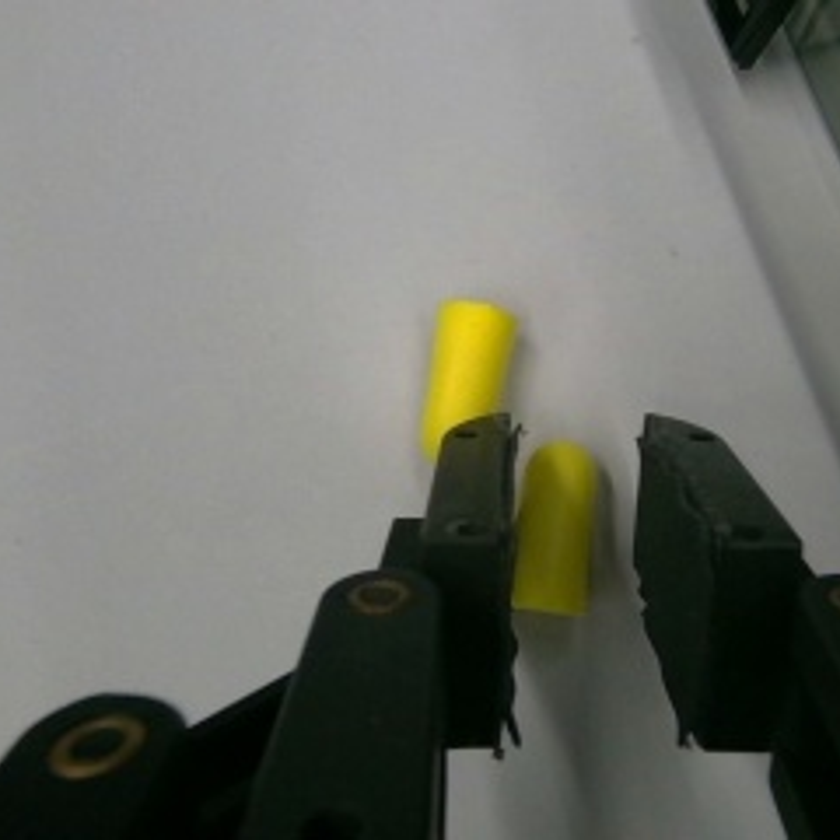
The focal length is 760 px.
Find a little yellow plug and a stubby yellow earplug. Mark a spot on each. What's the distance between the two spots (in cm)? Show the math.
Little yellow plug: pixel (558, 484), depth ≈ 9.2 cm
Stubby yellow earplug: pixel (467, 365), depth ≈ 10.9 cm
Offset across the image ≈ 1.9 cm
Depth offset = 10.9 − 9.2 = 1.7 cm
Straight-line distance = √(offset across the image² + depth offset²) = √(1.9² + 1.7²) = 2.5 cm
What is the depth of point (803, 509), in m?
0.113
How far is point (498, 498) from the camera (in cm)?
7.6
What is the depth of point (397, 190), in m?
0.128
